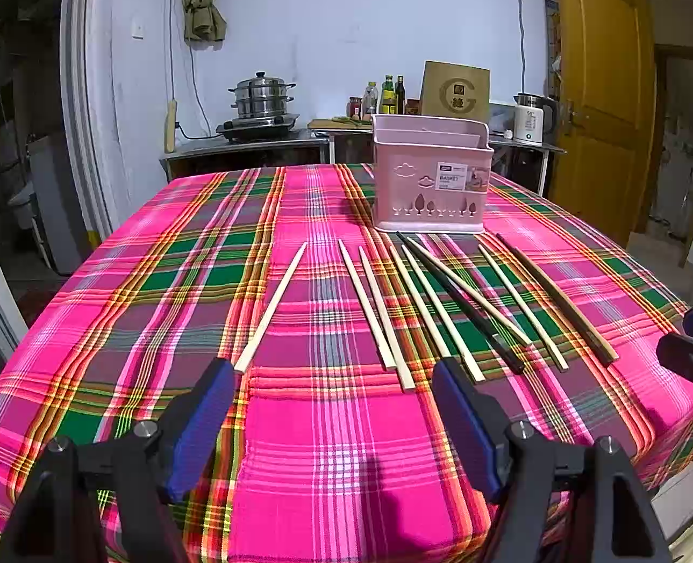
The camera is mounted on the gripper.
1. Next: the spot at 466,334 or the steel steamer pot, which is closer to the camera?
the spot at 466,334
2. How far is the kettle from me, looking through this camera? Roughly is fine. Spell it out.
one thousand one hundred seventy-two millimetres
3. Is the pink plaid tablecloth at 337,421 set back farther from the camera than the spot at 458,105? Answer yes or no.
no
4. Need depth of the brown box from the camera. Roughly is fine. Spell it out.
one thousand one hundred thirty-five millimetres
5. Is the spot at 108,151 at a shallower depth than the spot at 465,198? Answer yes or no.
no
